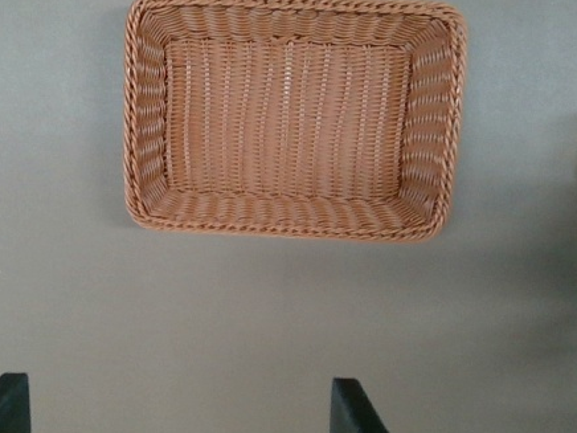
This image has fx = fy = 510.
how far do the fingers have to go forward to get to the basket at pixel x=289, y=0
In centimeters, please. Answer in a sentence. Along the tool axis, the basket at pixel x=289, y=0 sits beyond the tool tip by 36.5 cm.
How far left or right of the fingertips is the basket at pixel x=289, y=0, in centimeters? Answer in a sentence. With respect to the gripper tips, the lateral displacement of the basket at pixel x=289, y=0 is 8.5 cm right.
To point directly at the basket at pixel x=289, y=0, which way does the arm need to shift in the wrist camera view, upward or downward? Answer in a sentence. For pointing at the basket at pixel x=289, y=0, the required shift in the wrist image is up.
